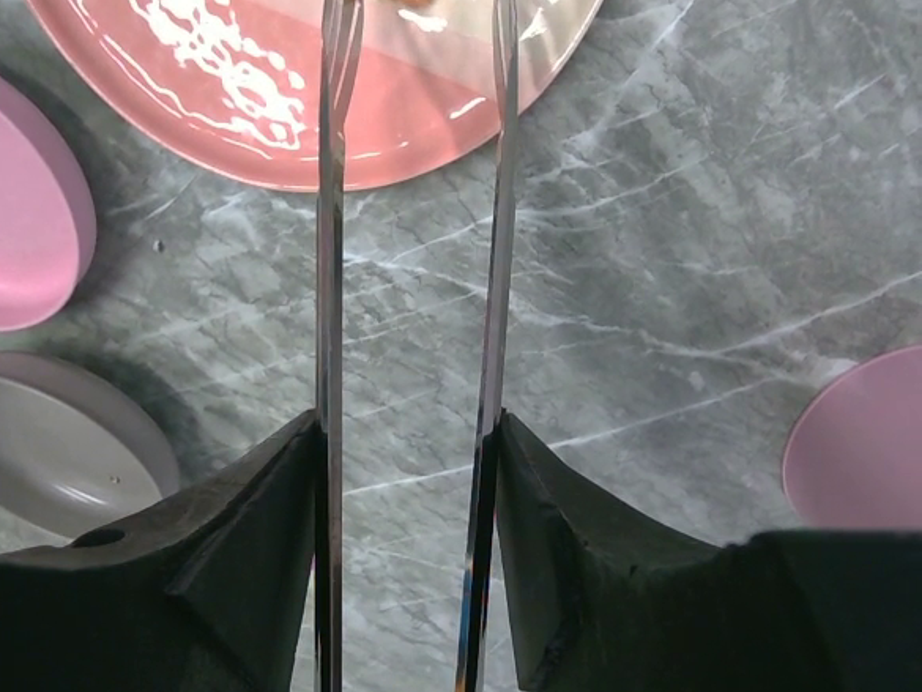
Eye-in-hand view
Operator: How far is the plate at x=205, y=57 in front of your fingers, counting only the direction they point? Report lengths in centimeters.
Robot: approximately 13.5 cm
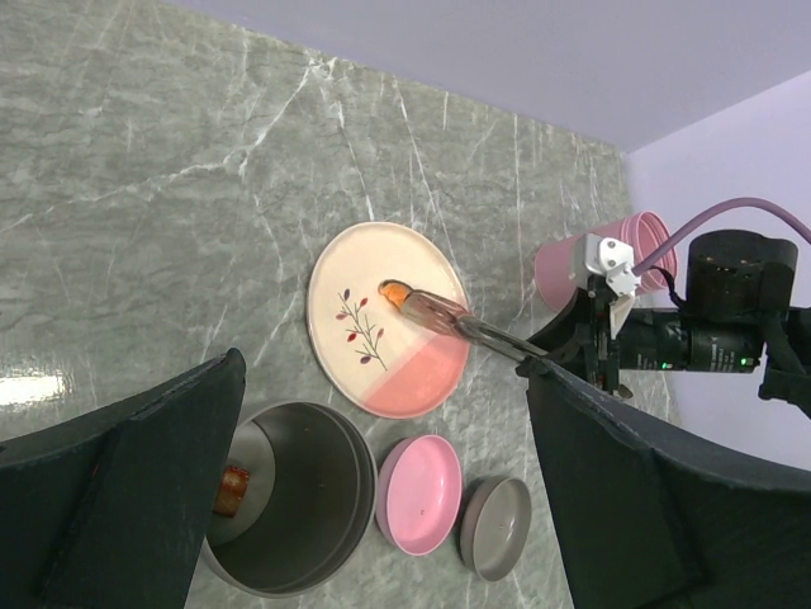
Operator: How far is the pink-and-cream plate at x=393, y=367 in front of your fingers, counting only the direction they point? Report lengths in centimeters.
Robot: approximately 19.8 cm
